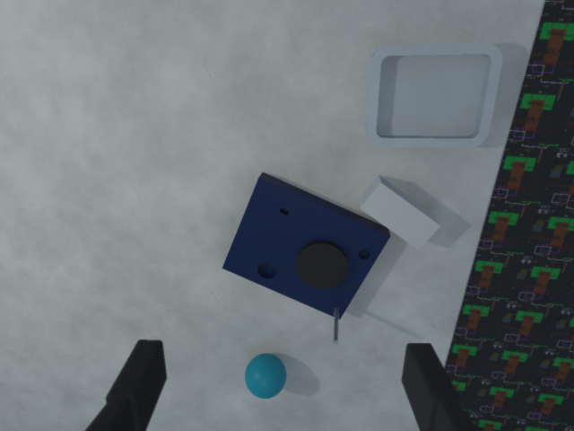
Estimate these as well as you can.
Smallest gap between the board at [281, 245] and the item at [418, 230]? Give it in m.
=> 0.006 m
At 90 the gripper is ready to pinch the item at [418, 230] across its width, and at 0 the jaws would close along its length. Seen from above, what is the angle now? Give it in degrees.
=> 34°
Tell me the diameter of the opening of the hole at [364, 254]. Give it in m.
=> 0.010 m
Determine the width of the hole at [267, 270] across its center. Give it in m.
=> 0.017 m
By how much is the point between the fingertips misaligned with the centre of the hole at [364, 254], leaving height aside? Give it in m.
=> 0.064 m
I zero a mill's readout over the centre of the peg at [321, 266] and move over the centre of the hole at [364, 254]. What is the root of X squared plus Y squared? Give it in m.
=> 0.037 m
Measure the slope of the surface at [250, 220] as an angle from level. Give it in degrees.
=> 0°
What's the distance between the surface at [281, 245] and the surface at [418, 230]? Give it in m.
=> 0.115 m
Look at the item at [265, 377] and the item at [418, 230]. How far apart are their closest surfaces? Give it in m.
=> 0.180 m
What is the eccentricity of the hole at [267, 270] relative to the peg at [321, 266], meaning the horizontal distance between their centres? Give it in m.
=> 0.051 m
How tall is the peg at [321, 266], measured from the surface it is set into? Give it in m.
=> 0.007 m
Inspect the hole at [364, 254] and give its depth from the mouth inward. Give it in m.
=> 0.005 m
